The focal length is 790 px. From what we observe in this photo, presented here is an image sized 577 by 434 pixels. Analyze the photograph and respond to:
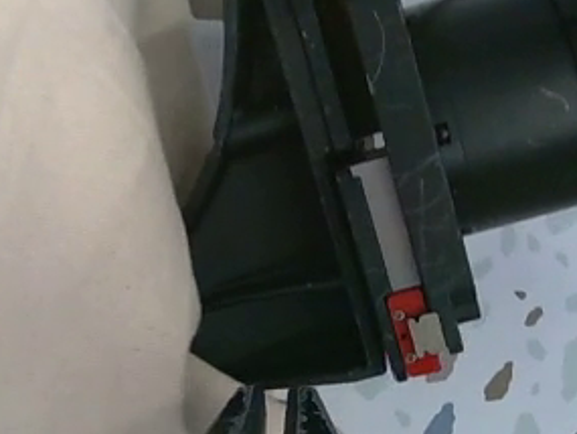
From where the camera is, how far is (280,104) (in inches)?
7.06

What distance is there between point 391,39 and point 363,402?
0.18 meters

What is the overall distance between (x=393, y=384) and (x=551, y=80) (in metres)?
0.17

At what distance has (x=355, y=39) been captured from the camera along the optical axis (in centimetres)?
16.7

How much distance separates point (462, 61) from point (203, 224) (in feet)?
0.24

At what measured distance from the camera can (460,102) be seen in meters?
0.17

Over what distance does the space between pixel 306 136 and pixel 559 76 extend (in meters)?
0.05

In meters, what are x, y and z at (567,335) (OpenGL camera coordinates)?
(0.122, -0.052, -0.336)

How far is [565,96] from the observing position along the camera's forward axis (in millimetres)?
163

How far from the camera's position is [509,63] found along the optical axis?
6.48 inches

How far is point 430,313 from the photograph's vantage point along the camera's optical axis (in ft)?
0.54

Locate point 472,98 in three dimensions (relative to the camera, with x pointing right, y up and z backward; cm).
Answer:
(3.9, 2.5, -16.5)

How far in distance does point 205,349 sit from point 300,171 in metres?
0.05

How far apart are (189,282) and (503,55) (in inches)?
3.33

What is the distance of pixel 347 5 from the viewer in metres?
0.15

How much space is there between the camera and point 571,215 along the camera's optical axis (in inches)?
13.10

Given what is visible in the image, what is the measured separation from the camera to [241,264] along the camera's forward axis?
0.20 m

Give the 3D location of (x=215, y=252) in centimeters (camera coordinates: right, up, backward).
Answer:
(-1.8, -0.9, -19.5)
